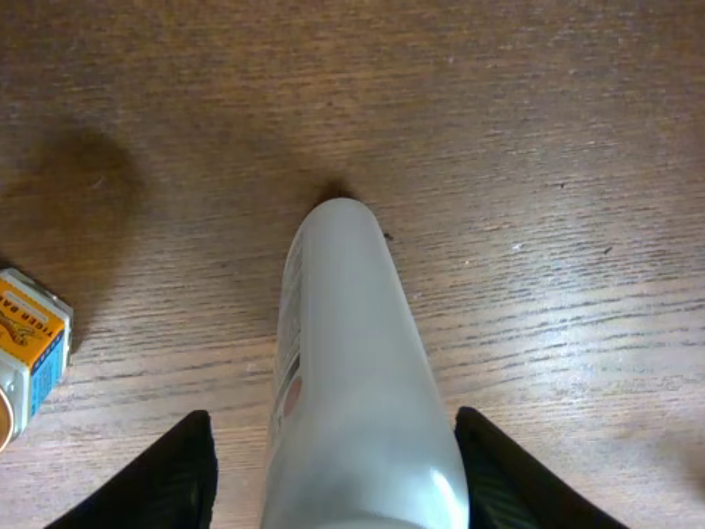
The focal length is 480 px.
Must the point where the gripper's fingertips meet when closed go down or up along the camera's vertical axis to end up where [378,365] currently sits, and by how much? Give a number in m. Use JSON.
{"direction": "up", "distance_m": 0.017}

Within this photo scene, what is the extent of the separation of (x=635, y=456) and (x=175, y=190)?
0.215 meters

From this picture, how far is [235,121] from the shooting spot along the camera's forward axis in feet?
0.439

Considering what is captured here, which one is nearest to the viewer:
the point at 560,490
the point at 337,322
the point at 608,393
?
the point at 560,490

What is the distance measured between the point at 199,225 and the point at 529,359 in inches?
5.02

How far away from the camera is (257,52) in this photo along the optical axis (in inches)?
4.98

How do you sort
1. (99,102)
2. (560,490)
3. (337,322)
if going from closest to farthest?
(560,490) < (337,322) < (99,102)

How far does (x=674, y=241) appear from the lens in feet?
0.533

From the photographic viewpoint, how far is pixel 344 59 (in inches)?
5.09

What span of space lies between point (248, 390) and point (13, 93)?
11.8 cm

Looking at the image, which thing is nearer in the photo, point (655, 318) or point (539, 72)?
point (539, 72)

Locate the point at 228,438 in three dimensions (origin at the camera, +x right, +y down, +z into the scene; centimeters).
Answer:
(-4.9, 6.8, 18.5)

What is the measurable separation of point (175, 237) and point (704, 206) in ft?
0.560

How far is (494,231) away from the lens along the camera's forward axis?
0.509ft

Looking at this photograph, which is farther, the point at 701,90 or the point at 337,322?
the point at 701,90

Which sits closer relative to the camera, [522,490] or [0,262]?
[522,490]

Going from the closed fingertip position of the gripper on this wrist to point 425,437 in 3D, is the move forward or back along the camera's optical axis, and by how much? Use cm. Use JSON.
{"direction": "back", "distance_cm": 2.3}

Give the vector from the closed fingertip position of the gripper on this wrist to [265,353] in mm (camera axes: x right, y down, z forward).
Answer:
(-27, -2, 74)

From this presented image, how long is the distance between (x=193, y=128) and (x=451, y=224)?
0.273 ft

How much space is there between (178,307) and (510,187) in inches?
4.50

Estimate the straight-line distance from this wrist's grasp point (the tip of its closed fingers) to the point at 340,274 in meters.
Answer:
0.034

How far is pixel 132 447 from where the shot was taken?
183 mm

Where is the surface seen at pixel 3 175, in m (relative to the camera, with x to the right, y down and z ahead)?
(-0.102, -0.026, 0.135)

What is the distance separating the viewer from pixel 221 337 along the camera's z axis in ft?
0.539

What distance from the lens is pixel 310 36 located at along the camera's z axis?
12.6 centimetres

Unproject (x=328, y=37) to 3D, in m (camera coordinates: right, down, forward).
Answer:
(-0.007, -0.060, 0.127)

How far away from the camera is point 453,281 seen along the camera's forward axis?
0.162 meters
